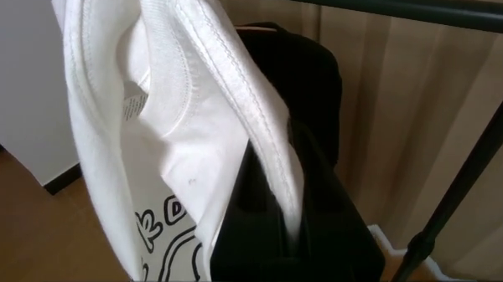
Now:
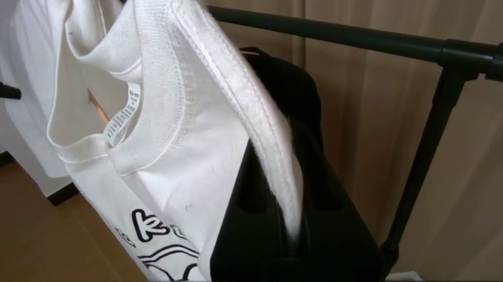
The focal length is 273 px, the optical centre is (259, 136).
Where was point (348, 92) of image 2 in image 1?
[364, 70]
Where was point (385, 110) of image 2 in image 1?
[404, 90]
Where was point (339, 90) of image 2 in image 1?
[353, 69]
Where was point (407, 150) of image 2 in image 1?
[425, 131]
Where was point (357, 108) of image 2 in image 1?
[373, 87]
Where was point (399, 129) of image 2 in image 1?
[419, 109]
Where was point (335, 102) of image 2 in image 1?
[349, 81]
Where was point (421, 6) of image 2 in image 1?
out of view
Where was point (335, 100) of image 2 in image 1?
[349, 80]
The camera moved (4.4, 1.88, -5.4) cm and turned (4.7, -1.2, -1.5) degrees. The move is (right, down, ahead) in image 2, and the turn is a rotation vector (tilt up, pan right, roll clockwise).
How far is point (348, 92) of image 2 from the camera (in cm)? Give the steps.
Same point in image 1: (364, 70)
Lens distortion: small
With the camera's turn undone = (364, 70) rotated by (-4.7, 1.2, 1.5) degrees = (370, 96)
Parallax in x = 370 - 348 = 22 px
Pixels from centre = 370 - 259 = 111 px
Depth = (focal length * move right - pixels from centre * move ahead) / parallax = (273 * 4.4 - 111 * (-5.4)) / 22 = (1201.2 - (-599.4)) / 22 = 1800.6 / 22 = 81.8 cm
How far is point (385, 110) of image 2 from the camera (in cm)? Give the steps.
Same point in image 1: (404, 90)
Lens distortion: small
With the camera's turn undone = (404, 90) rotated by (-4.7, 1.2, 1.5) degrees = (411, 116)
Parallax in x = 411 - 385 = 26 px
Pixels from centre = 411 - 259 = 152 px
Depth = (focal length * move right - pixels from centre * move ahead) / parallax = (273 * 4.4 - 152 * (-5.4)) / 26 = (1201.2 - (-820.8)) / 26 = 2022 / 26 = 77.8 cm
